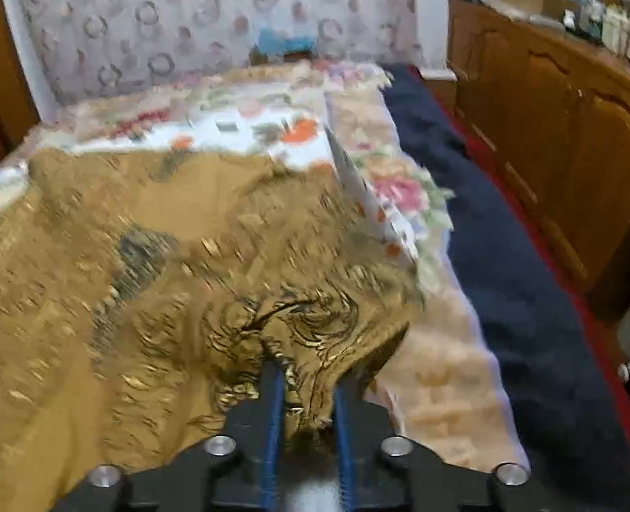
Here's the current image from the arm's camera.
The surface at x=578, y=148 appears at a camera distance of nine hundred fifty-one millimetres.
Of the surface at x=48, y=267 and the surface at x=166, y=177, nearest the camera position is the surface at x=48, y=267.
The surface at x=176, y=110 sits one thousand one hundred two millimetres from the camera.
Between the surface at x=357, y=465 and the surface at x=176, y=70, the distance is two thousand two hundred thirty millimetres.
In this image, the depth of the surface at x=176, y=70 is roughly one thousand eight hundred sixty-one millimetres.
